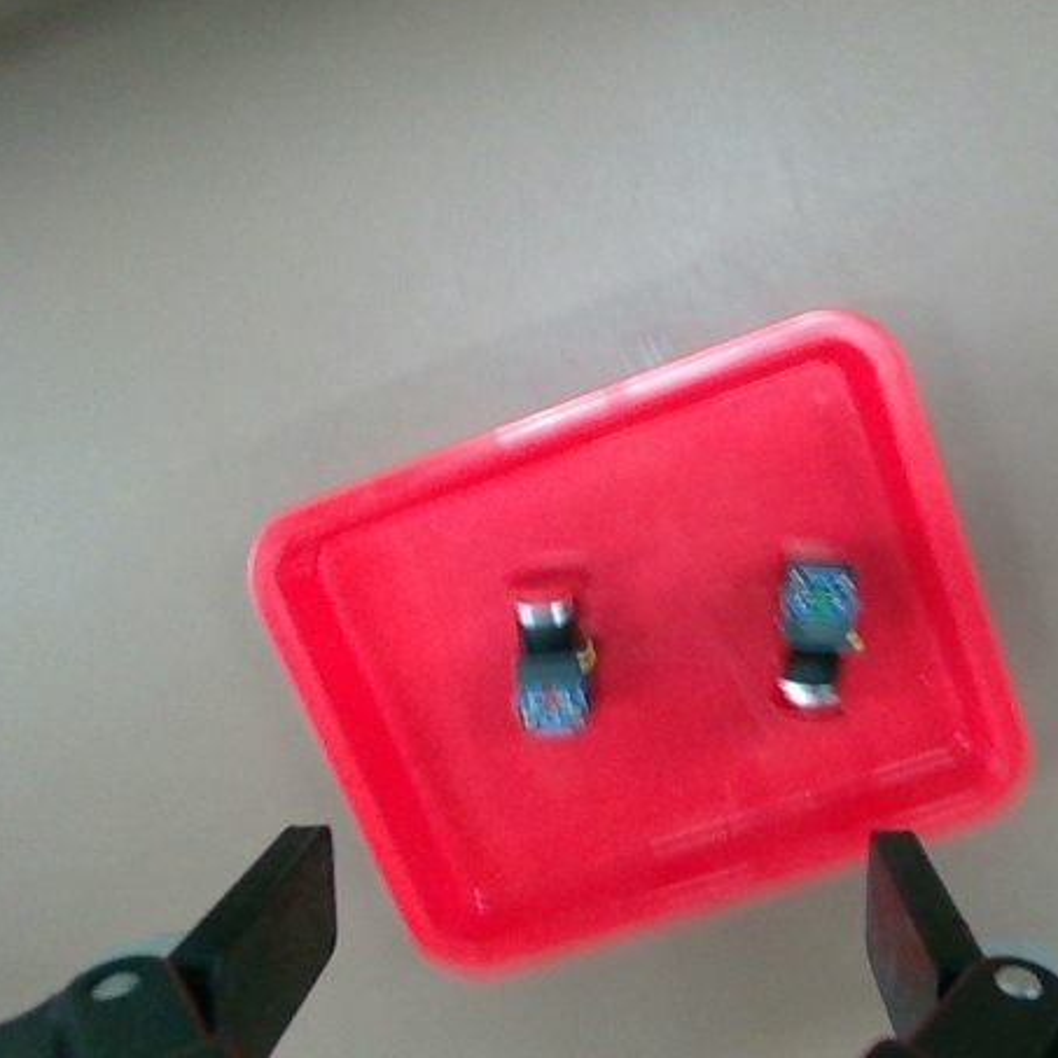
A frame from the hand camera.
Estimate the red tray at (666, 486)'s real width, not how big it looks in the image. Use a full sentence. Side to side, the width of the red tray at (666, 486) is about 0.328 m.
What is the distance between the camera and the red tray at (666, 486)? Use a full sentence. The camera sees the red tray at (666, 486) at a depth of 0.451 m.
